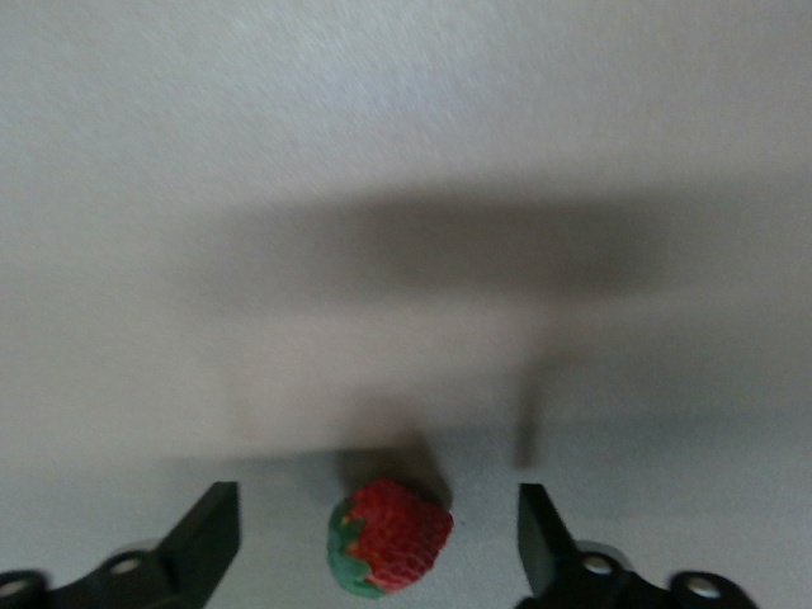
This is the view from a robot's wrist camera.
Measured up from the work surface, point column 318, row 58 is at 0 cm.
